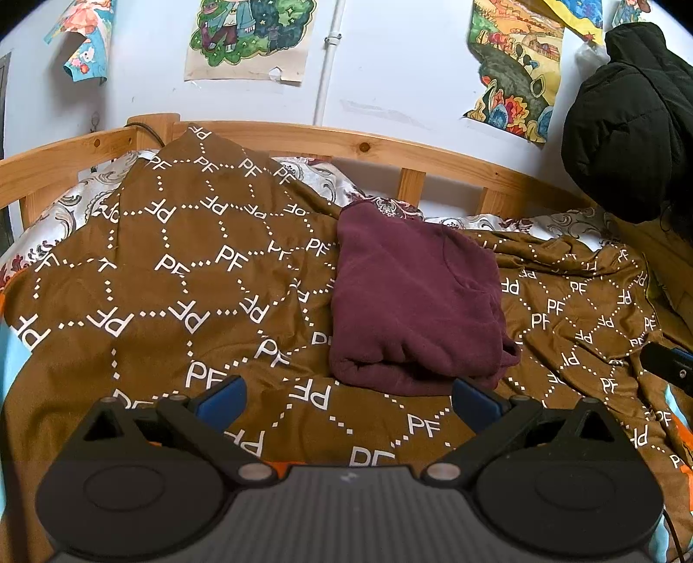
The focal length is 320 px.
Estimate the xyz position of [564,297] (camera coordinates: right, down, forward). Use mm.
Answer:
(343, -5, 430)

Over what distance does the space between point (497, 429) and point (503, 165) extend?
733mm

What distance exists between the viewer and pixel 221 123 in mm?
499

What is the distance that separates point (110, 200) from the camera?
268mm

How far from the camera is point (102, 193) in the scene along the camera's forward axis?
29.3 centimetres

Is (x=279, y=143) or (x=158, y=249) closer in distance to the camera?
(x=158, y=249)

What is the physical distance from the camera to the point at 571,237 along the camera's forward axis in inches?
19.57

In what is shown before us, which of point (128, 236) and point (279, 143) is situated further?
point (279, 143)

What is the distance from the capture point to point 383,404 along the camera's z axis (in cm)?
26.2

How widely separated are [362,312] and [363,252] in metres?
0.114

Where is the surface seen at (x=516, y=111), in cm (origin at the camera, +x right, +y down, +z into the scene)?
(38.4, -43.4, 56.9)

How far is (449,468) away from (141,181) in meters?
0.387

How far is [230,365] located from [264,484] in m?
0.217

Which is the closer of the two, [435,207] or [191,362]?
[191,362]

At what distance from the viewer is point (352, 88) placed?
541 millimetres

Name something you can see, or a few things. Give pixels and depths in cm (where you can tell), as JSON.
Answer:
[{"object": "wooden bed rail", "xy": [346, 144], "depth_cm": 54.4}, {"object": "brown patterned bedspread", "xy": [173, 281], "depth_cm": 25.9}, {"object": "black puffy jacket", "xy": [628, 125]}, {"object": "maroon fleece garment", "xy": [411, 303], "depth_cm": 30.3}]

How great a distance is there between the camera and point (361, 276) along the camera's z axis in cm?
32.4

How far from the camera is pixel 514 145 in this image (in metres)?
0.612
